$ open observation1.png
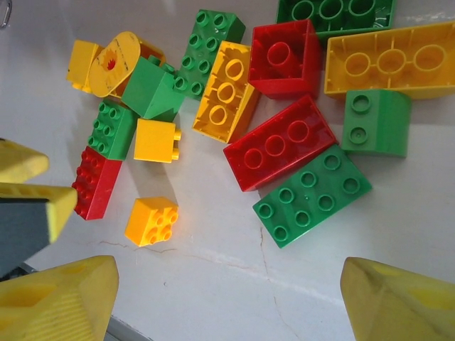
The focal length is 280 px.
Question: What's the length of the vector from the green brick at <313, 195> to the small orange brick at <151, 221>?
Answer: 0.117 meters

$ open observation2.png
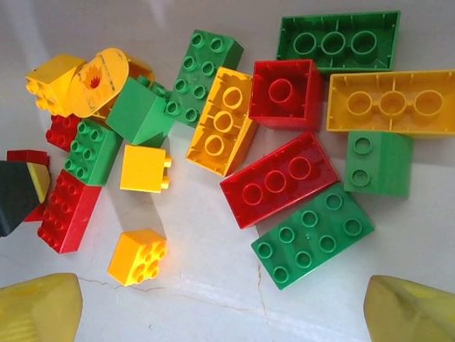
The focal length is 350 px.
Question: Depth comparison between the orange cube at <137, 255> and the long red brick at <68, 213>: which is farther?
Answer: the long red brick

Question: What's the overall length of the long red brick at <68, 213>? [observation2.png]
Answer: 0.059 meters

